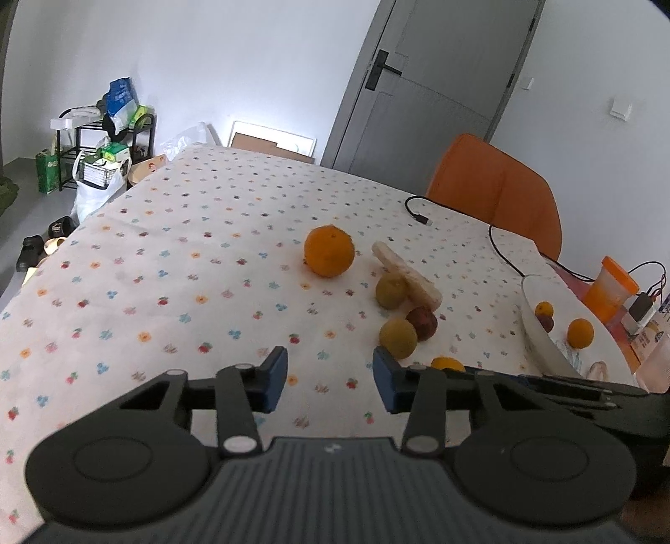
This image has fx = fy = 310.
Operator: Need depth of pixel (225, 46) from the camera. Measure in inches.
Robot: 48 inches from the camera.
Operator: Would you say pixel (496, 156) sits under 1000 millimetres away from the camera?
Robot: Yes.
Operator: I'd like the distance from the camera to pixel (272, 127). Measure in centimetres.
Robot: Maybe 152 centimetres.
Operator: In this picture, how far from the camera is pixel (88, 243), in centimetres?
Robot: Roughly 19 centimetres.
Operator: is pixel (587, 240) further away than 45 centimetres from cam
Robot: Yes.
